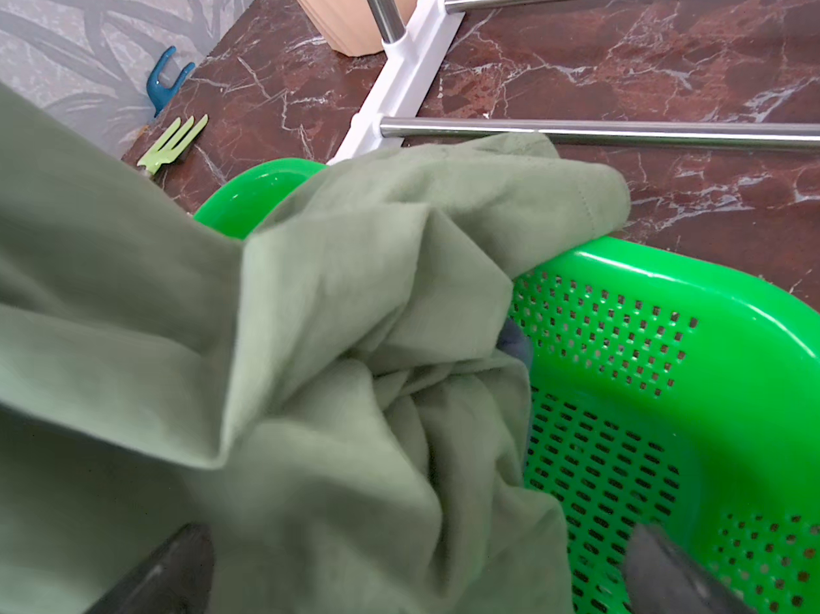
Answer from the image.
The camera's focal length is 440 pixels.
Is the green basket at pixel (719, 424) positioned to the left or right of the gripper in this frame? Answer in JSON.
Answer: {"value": "right"}
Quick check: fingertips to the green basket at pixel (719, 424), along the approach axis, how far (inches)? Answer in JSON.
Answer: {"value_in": 3.6}
